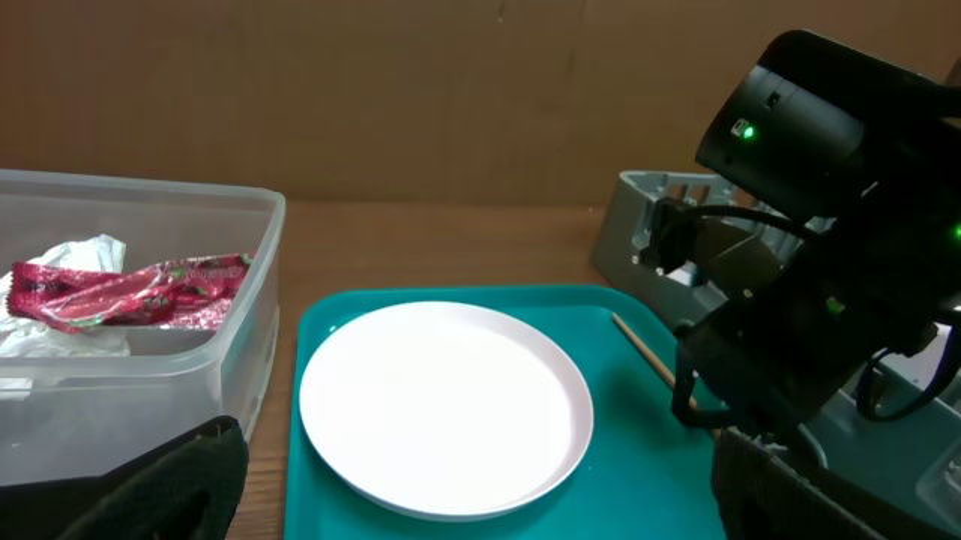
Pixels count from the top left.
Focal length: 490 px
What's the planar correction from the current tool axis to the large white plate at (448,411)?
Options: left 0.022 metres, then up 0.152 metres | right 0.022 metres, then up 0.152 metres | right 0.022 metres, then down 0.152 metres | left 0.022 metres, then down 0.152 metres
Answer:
left 0.022 metres, then down 0.152 metres
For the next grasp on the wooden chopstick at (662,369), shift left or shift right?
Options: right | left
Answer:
right
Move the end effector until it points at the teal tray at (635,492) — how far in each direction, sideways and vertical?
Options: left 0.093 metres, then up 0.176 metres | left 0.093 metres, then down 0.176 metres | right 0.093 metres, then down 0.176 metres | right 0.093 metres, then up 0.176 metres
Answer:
right 0.093 metres, then down 0.176 metres
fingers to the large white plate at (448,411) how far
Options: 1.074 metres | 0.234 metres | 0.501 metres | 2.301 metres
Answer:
0.234 metres
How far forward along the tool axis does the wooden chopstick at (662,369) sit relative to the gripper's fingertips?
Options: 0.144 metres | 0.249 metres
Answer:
0.249 metres
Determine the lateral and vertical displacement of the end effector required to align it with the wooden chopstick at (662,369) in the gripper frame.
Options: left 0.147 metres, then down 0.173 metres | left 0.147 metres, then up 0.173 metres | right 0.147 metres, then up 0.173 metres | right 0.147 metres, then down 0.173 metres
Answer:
right 0.147 metres, then down 0.173 metres
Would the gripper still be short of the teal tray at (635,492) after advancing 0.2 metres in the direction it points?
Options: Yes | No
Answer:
No
